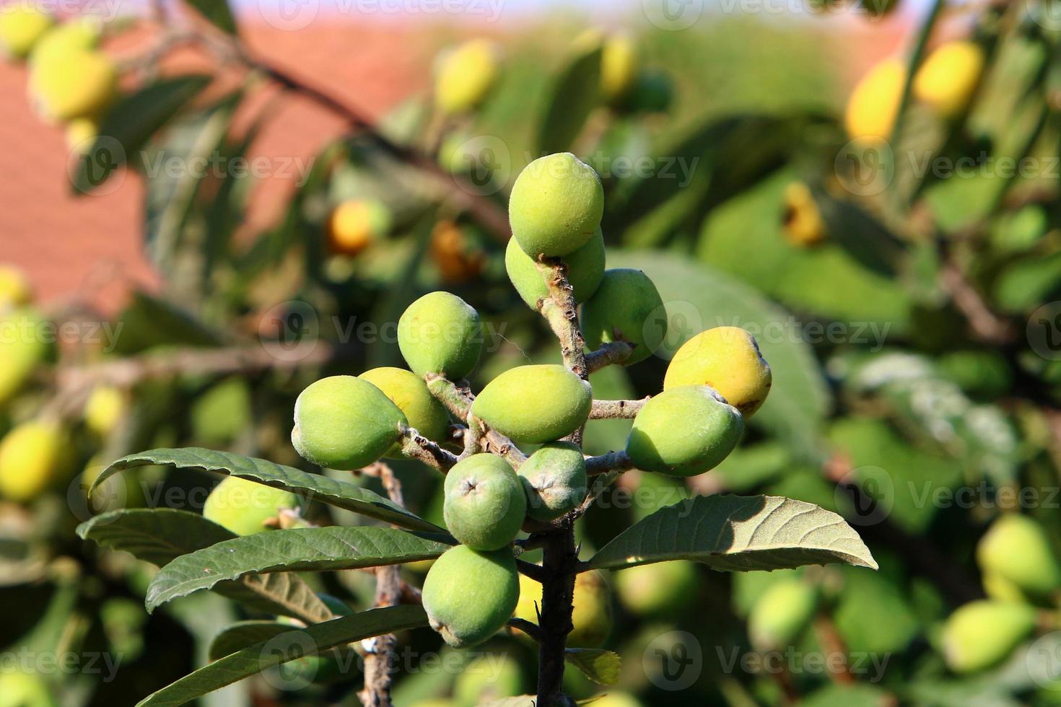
The green leaf located at (276, 479) lies at roughly 50.8 centimeters from the camera.
The green loquat fruit located at (535, 403) has a depth from the camera of 50.7 centimeters.
From the look of it, the point at (454, 322) is 54.6 centimeters from the camera.
The z-distance from the camera to the ripe yellow fruit located at (722, 367) is 54.4 centimeters.
The point at (631, 337) lies at roughly 56.2 centimeters from the camera.
The camera sees the point at (732, 369) at a depth of 54.4 centimeters.
The range from the camera to the point at (699, 521) is 53.5 centimeters.
